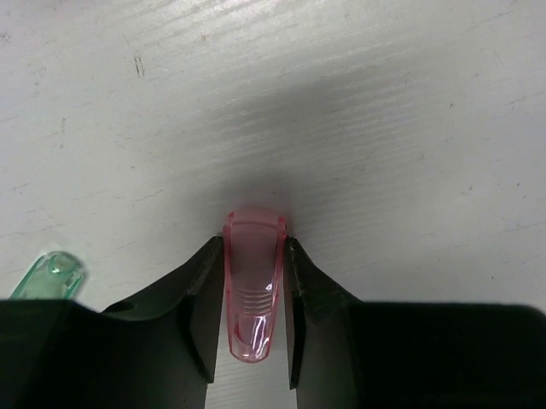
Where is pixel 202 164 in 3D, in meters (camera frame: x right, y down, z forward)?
(-0.026, -0.018, 0.139)

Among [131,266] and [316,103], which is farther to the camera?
[131,266]

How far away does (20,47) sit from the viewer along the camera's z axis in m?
0.122

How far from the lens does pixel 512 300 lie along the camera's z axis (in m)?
0.162

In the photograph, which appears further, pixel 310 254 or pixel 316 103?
pixel 310 254

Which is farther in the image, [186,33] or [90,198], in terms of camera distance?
[90,198]

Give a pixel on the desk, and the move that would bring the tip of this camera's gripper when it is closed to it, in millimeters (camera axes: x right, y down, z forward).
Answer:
(409,128), offset (61, -48, -21)

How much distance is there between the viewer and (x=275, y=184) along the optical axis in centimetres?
14.1

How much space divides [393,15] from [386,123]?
0.037m

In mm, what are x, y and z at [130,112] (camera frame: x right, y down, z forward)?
(-54, -37, 131)

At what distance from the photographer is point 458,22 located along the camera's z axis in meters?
0.113

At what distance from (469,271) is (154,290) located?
142mm

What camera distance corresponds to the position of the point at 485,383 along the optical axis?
29 mm

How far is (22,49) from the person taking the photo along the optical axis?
123 millimetres

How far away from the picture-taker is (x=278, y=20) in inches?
4.54

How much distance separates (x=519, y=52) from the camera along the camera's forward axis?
116mm

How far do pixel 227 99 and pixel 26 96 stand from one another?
0.079m

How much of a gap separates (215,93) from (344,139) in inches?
2.08
